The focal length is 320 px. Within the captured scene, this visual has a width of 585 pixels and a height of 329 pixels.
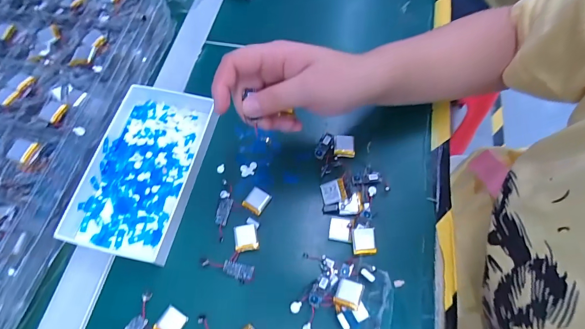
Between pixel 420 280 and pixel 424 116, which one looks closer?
pixel 420 280

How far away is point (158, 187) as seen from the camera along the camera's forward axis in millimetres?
320

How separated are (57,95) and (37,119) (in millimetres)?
37

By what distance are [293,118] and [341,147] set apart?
81 mm

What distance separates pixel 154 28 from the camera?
0.387m

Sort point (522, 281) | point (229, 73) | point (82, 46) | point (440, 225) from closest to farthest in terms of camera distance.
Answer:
1. point (229, 73)
2. point (522, 281)
3. point (440, 225)
4. point (82, 46)

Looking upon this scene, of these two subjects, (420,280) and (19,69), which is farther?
(19,69)

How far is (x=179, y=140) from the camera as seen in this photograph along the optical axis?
345 millimetres

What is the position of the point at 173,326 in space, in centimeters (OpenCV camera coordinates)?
(-10.1, 13.7, 26.3)

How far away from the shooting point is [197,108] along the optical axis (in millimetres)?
362

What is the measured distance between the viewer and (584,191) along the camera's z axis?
0.781ft

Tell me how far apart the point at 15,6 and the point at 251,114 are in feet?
1.235

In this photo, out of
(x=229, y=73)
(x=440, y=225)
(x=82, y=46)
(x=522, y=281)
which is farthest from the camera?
(x=82, y=46)

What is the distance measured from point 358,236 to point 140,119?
26.4cm

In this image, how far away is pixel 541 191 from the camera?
26.4 centimetres

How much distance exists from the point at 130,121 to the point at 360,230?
272 millimetres

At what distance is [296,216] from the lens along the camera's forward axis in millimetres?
310

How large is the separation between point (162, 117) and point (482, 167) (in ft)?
1.331

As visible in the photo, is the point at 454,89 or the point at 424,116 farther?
the point at 424,116

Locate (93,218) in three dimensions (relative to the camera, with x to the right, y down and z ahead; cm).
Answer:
(-19.7, 5.4, 30.6)

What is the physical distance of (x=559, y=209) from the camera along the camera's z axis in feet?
0.826

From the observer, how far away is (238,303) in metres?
0.274

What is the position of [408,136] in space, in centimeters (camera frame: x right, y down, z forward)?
(12.9, -3.0, 36.5)
